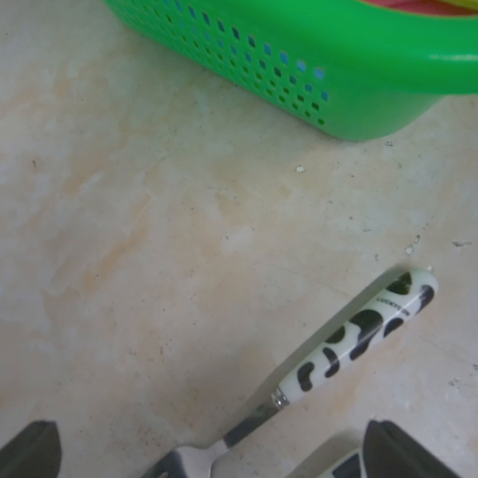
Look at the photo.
Query: Tell me the horizontal and vertical moves to align the end effector with the green basket seen at (x=354, y=51).
Result: 3.7 cm to the right, 9.1 cm up
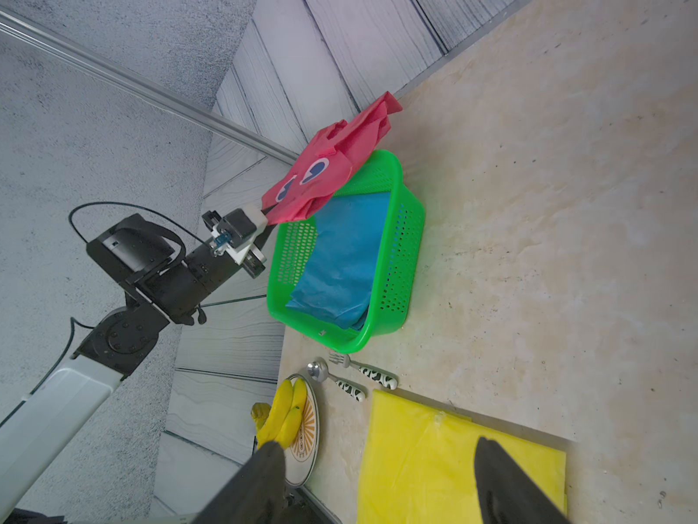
Query: Tell me the horizontal and vertical moves to align the end effector with the pink raincoat seen at (x=325, y=175).
Result: 7.8 cm to the left, 2.4 cm up
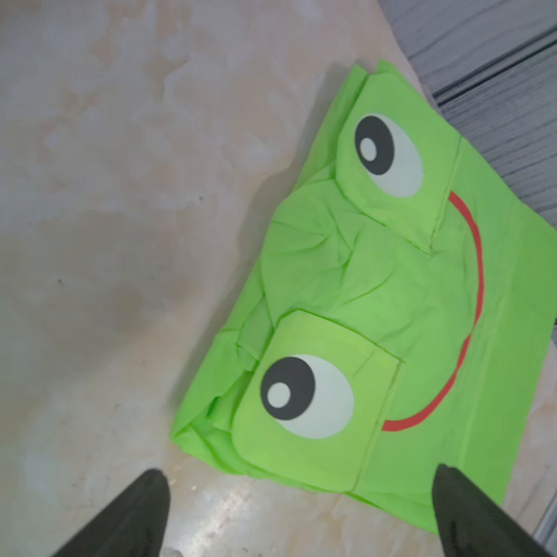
Query: Tell me the horizontal and vertical moves to align the end effector with the lime-green frog-faced folded raincoat seen at (x=384, y=288).
Result: 4.6 cm to the right, 0.8 cm up
